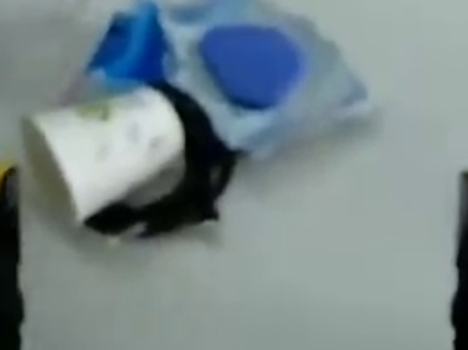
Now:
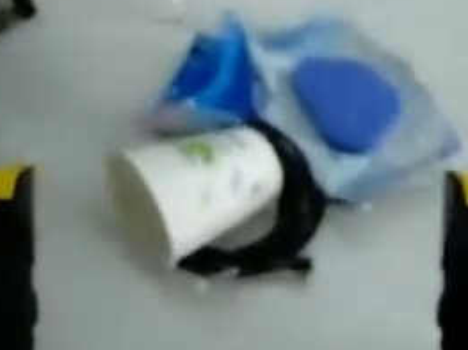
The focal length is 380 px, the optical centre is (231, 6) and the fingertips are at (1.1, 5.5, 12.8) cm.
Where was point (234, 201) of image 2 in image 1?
[134, 157]
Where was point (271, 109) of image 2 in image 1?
[179, 75]
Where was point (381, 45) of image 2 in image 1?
[285, 8]
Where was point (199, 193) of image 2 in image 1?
[96, 149]
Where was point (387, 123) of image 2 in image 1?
[289, 79]
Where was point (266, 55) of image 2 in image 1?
[176, 28]
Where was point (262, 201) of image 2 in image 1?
[166, 157]
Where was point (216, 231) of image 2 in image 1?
[120, 188]
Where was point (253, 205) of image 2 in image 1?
[156, 161]
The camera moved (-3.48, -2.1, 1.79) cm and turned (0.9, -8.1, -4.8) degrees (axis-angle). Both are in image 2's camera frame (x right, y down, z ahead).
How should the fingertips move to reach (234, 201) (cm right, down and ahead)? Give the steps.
Match in image 1: (134, 157)
Lens distortion: too large to triangulate
Estimated depth ≈ 17.9 cm
Right of the camera ≈ 0.1 cm
Down from the camera ≈ 10.2 cm
From the fingertips = (right, down, depth) − fingertips = (0.1, 10.2, 17.9) − (1.1, 5.5, 12.8) = (-1.0, 4.7, 5.1) cm
Between the fingers? no
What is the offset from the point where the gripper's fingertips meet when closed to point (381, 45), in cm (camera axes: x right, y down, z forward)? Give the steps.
Match in image 1: (285, 8)
Lens distortion: too large to triangulate
Estimated depth ≈ 32.2 cm
Right of the camera ≈ 13.5 cm
Down from the camera ≈ 3.5 cm
From the fingertips = (right, down, depth) − fingertips = (13.5, 3.5, 32.2) − (1.1, 5.5, 12.8) = (12.4, -2.0, 19.4) cm
Between the fingers? no
